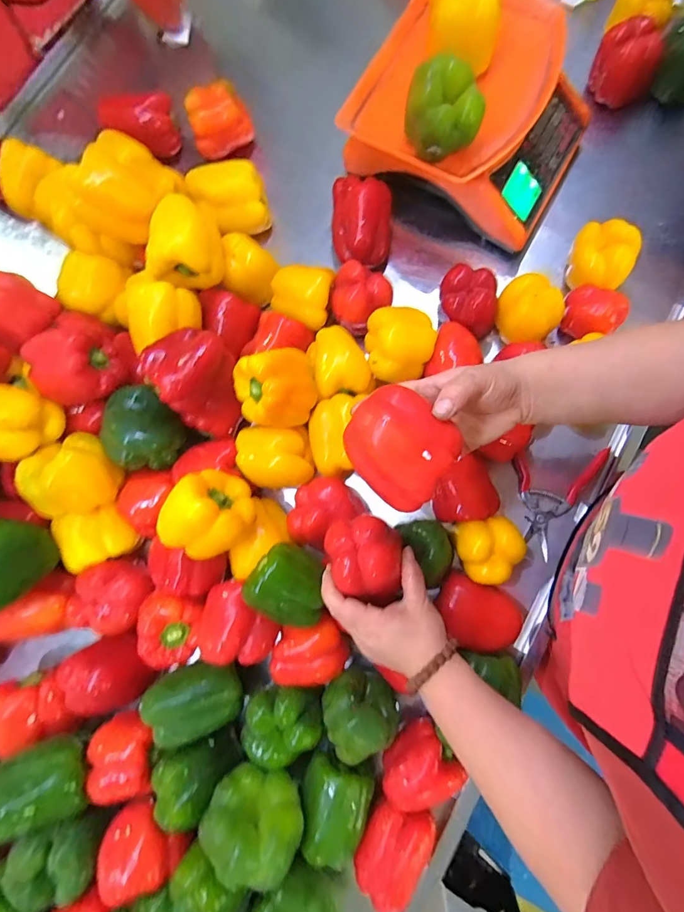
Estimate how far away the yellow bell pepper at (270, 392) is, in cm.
50.0
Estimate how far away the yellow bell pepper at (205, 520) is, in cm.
47.1
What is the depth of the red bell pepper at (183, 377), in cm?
50.6
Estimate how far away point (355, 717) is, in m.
0.45
